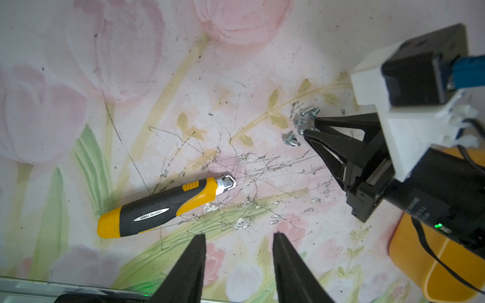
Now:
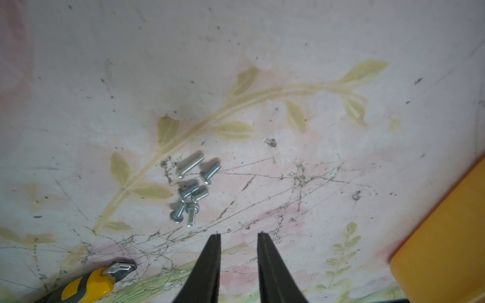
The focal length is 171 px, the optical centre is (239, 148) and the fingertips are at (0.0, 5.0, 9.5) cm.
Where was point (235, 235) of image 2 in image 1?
[304, 177]
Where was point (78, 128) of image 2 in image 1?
[270, 69]
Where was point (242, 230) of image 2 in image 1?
[310, 173]
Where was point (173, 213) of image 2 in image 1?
[281, 141]
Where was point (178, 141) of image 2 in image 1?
[306, 94]
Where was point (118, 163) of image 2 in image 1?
[274, 95]
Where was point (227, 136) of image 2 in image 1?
[326, 100]
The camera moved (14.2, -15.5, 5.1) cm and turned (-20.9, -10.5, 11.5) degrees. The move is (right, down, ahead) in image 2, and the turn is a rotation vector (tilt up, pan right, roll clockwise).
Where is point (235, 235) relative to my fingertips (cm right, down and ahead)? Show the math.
In image 1: (304, 177)
Lens distortion: small
With the camera's turn undone = (304, 177) rotated by (20.9, 10.5, -11.5) degrees = (343, 95)
Shift in y = 95 - 235 = -140 px
Pixels from centre = 95 - 148 = -53 px
Depth = (focal length × move down - pixels from centre × move ahead) / shift = (171 × (-15.5) - (-53) × 5.1) / (-140) = (-2650.5 - (-270.3)) / (-140) = -2380.2 / (-140) = 17.0 cm
Right of the camera ≈ -0.4 cm
Down from the camera ≈ 8.1 cm
Offset = (right, down, depth) - fingertips = (-0.4, 8.1, 17.0) - (0.0, 5.0, 9.5) = (-0.4, 3.1, 7.5) cm
Between the fingers? no
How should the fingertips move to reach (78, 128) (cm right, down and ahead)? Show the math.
In image 1: (270, 69)
Lens distortion: small
With the camera's turn undone = (270, 69) rotated by (20.9, 10.5, -11.5) degrees = (289, -46)
Shift in x = 289 - 78 = 211 px
Pixels from centre = 289 - 239 = 50 px
Depth = (focal length × move right - pixels from centre × move ahead) / shift = (171 × 14.2 - 50 × 5.1) / 211 = (2428.2 - 255) / 211 = 2173.2 / 211 = 10.3 cm
Right of the camera = (x - centre x) × depth / focal length = (78 - 239) × 10.3 / 171 = -9.7 cm
Down from the camera = (y - centre y) × depth / focal length = (128 - 148) × 10.3 / 171 = -1.2 cm
Offset = (right, down, depth) - fingertips = (-9.7, -1.2, 10.3) - (0.0, 5.0, 9.5) = (-9.7, -6.2, 0.8) cm
Between the fingers? no
